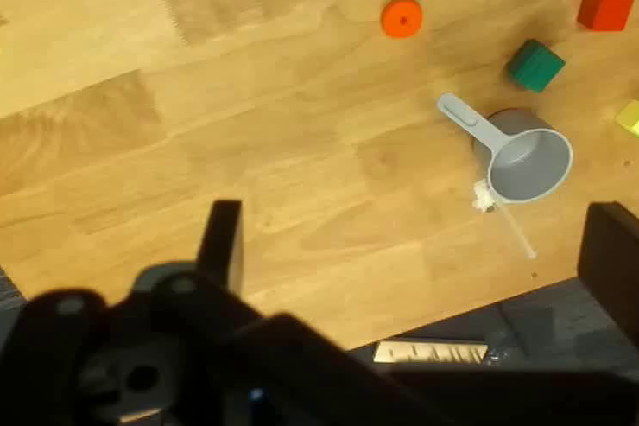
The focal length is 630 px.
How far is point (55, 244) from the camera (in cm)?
67.6
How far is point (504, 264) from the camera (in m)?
0.76
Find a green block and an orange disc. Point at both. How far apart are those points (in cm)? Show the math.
Green block: at (535, 66), depth ≈ 58.9 cm
Orange disc: at (401, 18), depth ≈ 57.6 cm
Gap in the image plane ≈ 13.3 cm
Depth gap = 58.9 − 57.6 = 1.3 cm
Total distance = √(gap in the image plane² + depth gap²) = √(13.3² + 1.3²) = 13.4 cm
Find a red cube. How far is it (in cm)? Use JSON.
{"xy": [605, 9], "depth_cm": 57.6}
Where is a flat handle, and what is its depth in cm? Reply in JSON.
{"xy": [474, 121], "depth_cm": 58.5}
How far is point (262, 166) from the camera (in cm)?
65.0
